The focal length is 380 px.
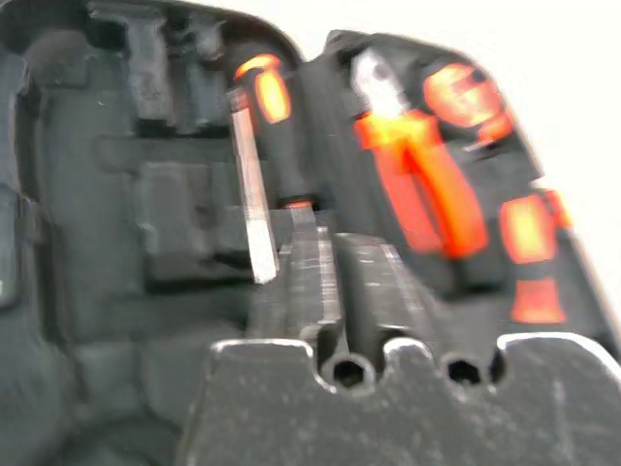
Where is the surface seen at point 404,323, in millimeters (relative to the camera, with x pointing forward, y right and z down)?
(67, 16, 16)

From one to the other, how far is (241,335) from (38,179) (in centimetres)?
9.5

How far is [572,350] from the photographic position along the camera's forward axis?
0.188 feet

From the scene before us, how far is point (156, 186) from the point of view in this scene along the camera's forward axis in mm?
143

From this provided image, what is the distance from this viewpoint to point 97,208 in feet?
0.476

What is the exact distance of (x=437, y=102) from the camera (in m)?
0.219

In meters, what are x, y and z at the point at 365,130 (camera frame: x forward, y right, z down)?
(0.190, 0.027, -0.048)

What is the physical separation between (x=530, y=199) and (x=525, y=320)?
7.2 cm

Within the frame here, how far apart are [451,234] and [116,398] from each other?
5.96 inches

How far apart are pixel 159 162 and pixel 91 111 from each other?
36 millimetres

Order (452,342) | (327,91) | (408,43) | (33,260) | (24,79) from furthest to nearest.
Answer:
(408,43)
(327,91)
(24,79)
(33,260)
(452,342)

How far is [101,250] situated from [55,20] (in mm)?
105

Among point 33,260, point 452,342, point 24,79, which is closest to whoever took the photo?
point 452,342

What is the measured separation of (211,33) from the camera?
188 mm

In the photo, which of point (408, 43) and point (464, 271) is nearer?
point (464, 271)

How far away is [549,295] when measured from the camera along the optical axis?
18.8 centimetres

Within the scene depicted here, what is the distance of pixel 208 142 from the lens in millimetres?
170

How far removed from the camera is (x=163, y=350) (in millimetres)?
122

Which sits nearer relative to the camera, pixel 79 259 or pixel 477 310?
pixel 79 259

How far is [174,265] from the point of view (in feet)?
0.444

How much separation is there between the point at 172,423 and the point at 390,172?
0.138 metres

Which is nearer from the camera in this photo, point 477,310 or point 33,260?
point 33,260

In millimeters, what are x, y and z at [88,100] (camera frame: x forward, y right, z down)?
(161, -94, -54)
